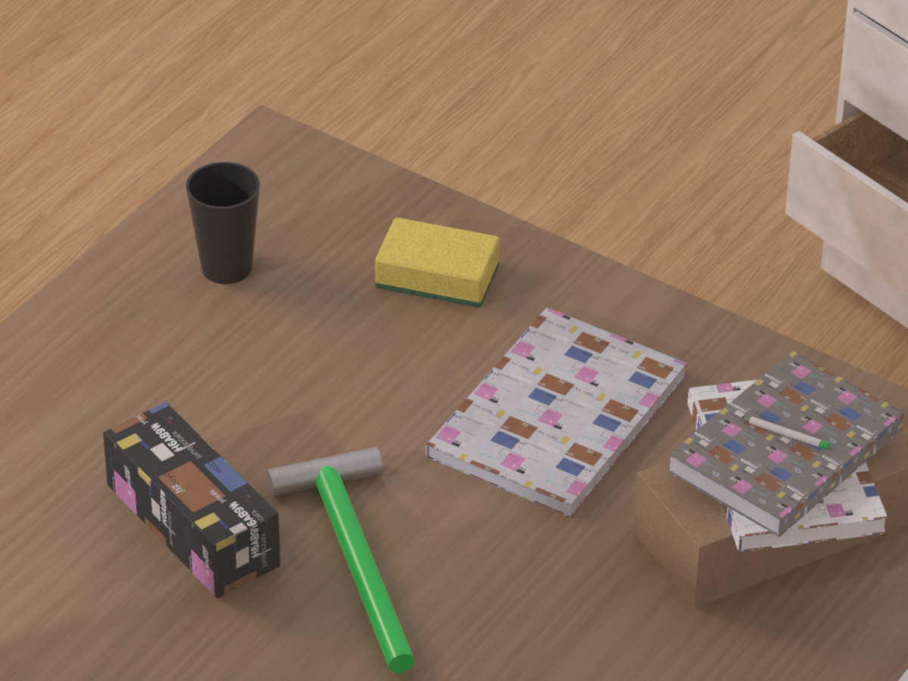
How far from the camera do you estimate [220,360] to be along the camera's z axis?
354.3cm

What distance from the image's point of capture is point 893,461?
3322 millimetres

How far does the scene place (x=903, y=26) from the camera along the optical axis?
4.48 metres

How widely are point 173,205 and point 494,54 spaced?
5.145 ft

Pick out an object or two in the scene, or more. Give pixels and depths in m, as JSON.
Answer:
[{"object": "book", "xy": [778, 462], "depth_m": 3.257}]

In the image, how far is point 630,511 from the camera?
3385mm

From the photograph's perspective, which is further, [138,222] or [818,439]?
[138,222]

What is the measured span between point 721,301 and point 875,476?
1515 mm

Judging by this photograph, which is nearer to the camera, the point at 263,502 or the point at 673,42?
the point at 263,502

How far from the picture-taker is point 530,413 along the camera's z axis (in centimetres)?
346.3

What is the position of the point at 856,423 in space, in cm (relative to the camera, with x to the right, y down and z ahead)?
(38.0, 7.8, 329.8)

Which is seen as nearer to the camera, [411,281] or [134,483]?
[134,483]

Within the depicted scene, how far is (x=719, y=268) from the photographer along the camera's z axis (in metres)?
4.86

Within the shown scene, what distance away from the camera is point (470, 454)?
11.217ft

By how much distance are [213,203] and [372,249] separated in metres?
0.18

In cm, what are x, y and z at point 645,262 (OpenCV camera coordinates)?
(26.8, -10.9, 487.2)

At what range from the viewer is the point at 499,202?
496.7 cm

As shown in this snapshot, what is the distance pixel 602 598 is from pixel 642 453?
203 millimetres
